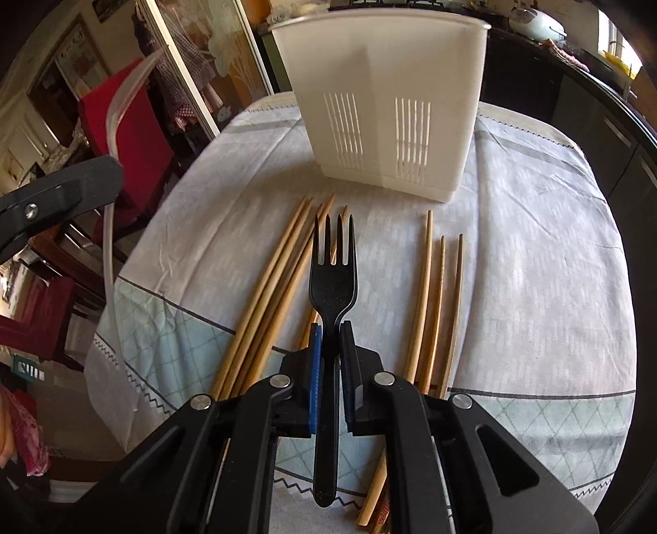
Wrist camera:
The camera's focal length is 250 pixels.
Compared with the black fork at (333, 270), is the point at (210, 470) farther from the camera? no
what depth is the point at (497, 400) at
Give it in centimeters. 12.2 cm
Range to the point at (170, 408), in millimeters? 160 mm
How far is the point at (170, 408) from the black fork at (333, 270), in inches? 7.1 in
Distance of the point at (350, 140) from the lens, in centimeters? 18.5 cm
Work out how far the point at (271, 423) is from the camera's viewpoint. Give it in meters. 0.063 m
